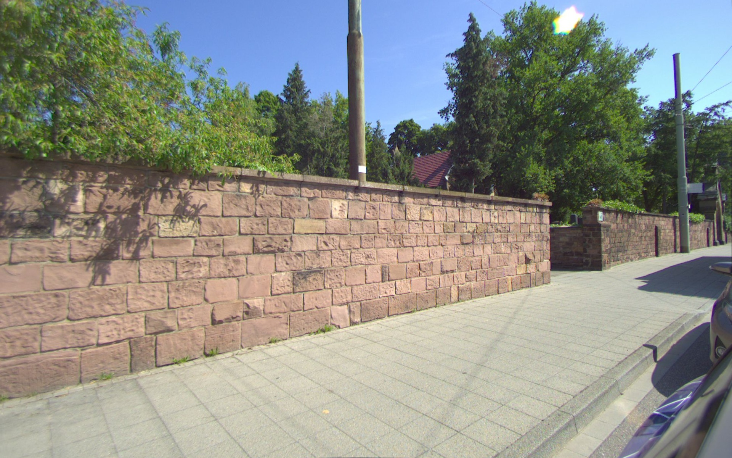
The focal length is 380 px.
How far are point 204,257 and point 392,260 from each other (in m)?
2.76

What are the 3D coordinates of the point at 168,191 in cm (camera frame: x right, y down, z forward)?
(-190, -31, 374)

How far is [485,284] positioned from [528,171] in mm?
19688

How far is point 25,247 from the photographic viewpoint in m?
3.04

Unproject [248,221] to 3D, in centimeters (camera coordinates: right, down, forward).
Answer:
(-127, -4, 428)

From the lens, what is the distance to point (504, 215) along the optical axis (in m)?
7.94

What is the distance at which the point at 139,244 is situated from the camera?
3541 millimetres

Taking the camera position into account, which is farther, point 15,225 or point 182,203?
point 182,203

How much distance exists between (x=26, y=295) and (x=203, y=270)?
1.39 meters

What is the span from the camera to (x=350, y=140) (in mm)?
7104

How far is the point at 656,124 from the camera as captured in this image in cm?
3132

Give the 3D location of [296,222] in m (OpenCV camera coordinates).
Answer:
(-0.80, -0.02, 4.69)

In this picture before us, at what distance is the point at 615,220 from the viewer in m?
13.6

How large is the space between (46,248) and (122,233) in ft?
1.80

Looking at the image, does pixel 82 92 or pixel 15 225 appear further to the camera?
pixel 82 92

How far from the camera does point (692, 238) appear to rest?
789 inches

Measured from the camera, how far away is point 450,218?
265 inches

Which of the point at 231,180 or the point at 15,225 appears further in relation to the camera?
the point at 231,180

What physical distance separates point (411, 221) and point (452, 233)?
1.09 m

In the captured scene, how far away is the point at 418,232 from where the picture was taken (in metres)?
6.18

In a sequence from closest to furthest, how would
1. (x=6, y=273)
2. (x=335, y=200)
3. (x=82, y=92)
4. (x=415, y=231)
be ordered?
1. (x=6, y=273)
2. (x=82, y=92)
3. (x=335, y=200)
4. (x=415, y=231)

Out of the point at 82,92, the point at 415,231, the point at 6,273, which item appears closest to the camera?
the point at 6,273

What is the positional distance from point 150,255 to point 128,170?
787 millimetres
